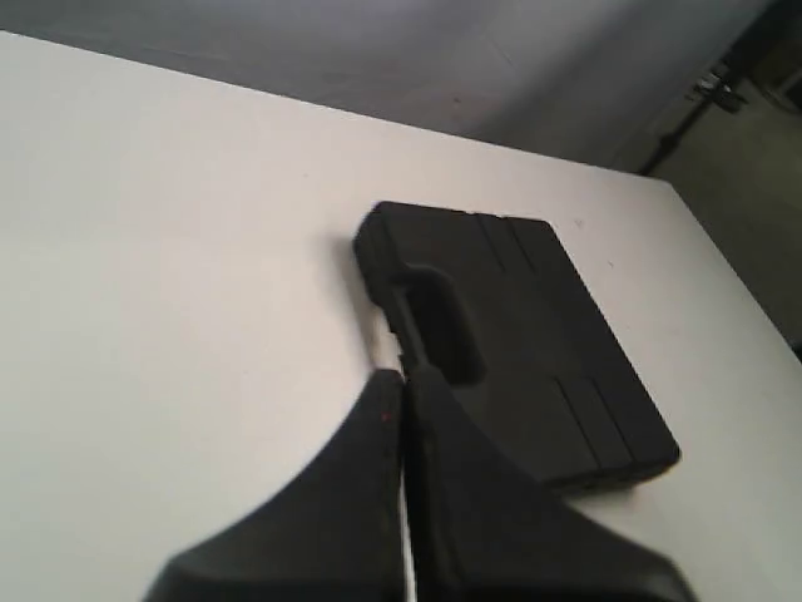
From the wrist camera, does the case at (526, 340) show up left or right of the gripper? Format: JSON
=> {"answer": "right"}
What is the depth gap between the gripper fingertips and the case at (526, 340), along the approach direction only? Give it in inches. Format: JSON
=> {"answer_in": 14.1}
